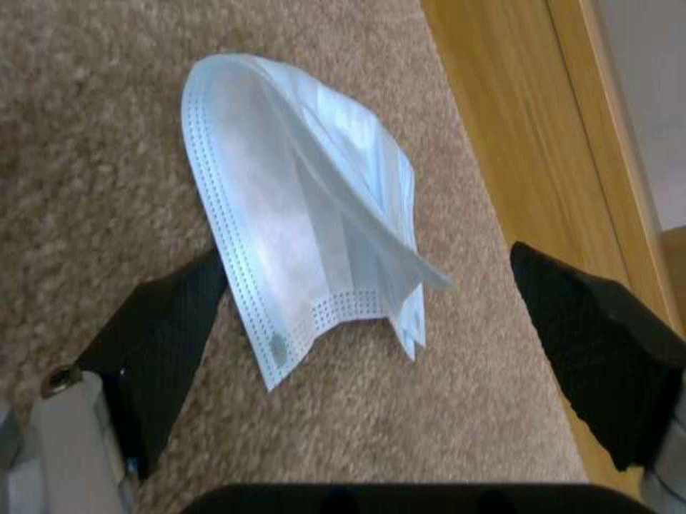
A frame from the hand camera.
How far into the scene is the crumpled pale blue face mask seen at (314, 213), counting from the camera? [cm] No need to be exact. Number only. 14
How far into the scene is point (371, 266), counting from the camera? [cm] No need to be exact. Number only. 15
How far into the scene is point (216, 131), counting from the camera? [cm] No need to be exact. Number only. 12
